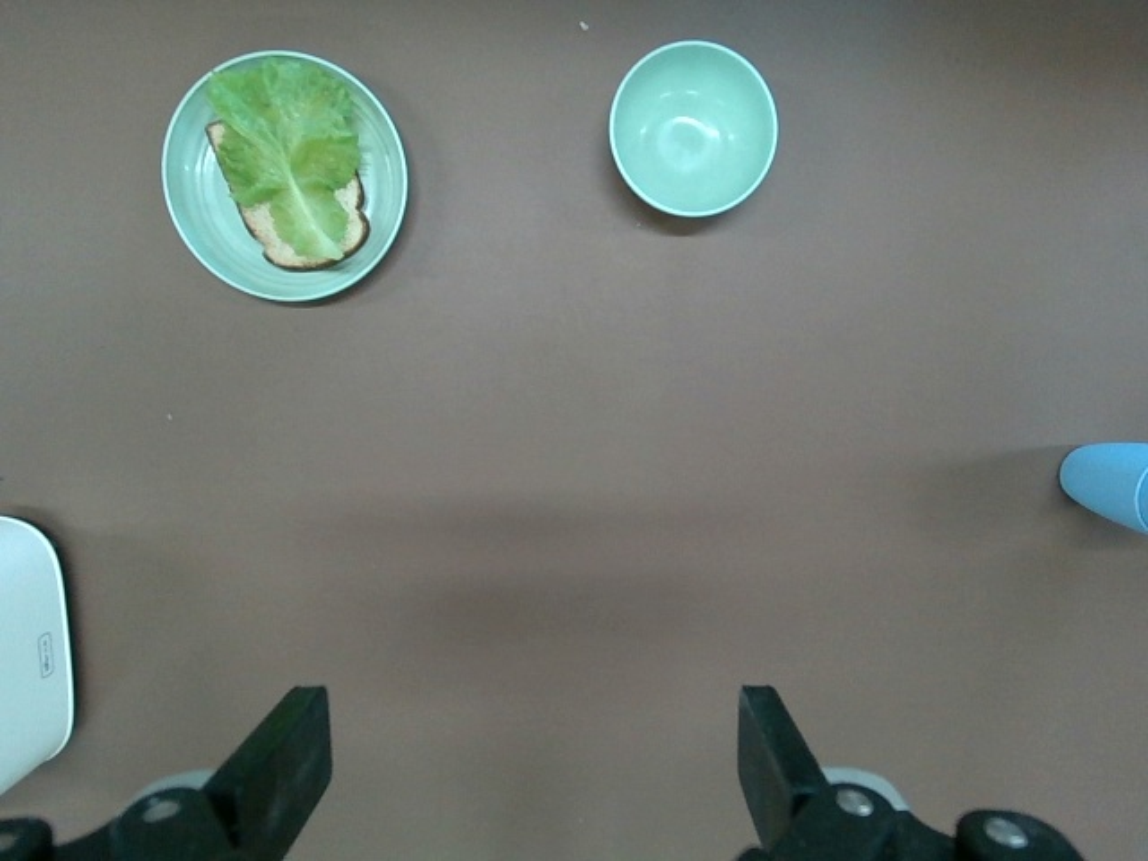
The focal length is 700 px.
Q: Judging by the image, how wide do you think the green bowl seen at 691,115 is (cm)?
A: 13.4 centimetres
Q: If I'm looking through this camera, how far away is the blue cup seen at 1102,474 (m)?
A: 0.600 metres
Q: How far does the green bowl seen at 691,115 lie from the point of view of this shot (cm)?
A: 58.2 centimetres
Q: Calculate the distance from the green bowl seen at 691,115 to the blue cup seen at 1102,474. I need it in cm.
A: 47.2 centimetres
